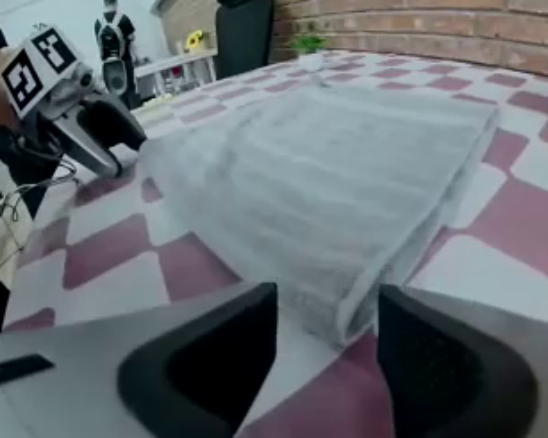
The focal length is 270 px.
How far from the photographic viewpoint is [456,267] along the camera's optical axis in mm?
136

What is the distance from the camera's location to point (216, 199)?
0.25 m

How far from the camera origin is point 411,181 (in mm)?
201

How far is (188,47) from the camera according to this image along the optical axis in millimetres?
1883

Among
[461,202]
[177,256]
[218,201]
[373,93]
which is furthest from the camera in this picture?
[373,93]

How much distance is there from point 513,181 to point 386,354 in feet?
0.59

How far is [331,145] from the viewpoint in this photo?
0.890 ft

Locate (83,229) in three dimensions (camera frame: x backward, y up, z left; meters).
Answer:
(-0.263, -0.018, 0.197)

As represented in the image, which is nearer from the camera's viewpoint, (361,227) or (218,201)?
(361,227)

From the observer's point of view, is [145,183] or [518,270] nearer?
[518,270]

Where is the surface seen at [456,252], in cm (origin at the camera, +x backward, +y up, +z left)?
(-14.3, -2.5, -10.9)

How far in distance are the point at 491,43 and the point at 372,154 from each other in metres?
0.46

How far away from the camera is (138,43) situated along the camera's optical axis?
361.9 cm

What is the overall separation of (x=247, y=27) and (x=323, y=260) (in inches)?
45.63

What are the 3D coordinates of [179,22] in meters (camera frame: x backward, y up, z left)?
(-2.461, 2.073, 1.147)

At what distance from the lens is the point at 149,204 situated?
26.8 cm

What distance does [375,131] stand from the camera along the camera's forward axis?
27.4 centimetres

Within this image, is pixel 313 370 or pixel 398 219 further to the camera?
pixel 398 219

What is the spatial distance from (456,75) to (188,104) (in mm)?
559

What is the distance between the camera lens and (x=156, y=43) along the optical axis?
369.2 cm

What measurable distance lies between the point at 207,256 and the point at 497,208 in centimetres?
21.2

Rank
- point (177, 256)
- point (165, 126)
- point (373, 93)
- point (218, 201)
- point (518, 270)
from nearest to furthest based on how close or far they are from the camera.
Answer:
point (518, 270), point (177, 256), point (218, 201), point (373, 93), point (165, 126)

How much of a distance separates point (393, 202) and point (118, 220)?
0.25m
